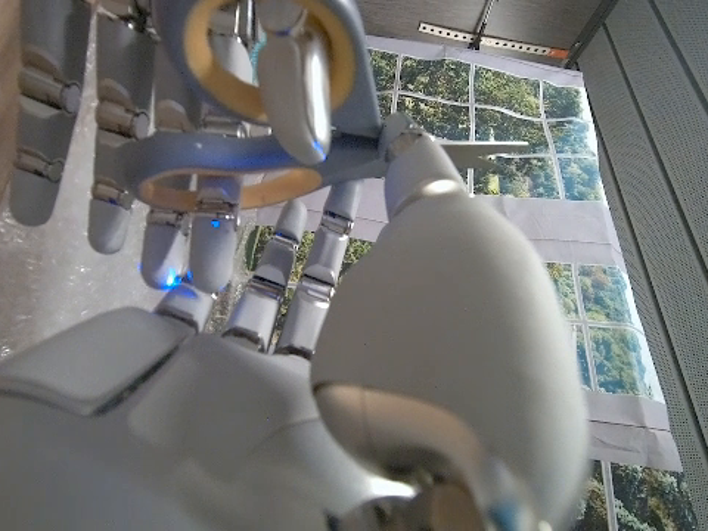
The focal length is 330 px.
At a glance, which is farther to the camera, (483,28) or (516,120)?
(483,28)

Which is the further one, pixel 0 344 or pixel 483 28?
pixel 483 28

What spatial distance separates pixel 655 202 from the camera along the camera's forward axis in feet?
4.337

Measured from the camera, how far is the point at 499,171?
786 millimetres

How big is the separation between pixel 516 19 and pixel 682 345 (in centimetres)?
158.2

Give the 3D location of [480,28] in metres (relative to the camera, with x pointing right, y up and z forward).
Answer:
(0.668, 1.160, 1.793)

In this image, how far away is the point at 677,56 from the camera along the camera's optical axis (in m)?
1.338

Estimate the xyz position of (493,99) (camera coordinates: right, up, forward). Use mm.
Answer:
(360, 397, 871)

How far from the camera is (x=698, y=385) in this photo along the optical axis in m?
1.118

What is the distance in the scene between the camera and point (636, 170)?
1.411 meters

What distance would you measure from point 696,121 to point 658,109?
0.530 ft

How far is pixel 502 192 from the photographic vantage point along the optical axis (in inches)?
29.82

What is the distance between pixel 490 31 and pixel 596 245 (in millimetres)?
1604

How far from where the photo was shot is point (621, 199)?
1.454 m

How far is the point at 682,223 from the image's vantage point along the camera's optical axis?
48.45 inches

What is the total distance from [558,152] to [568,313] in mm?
384

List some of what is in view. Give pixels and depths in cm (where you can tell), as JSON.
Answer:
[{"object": "wrap", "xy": [53, 288], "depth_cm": 20.6}, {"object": "scissors", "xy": [255, 109]}]
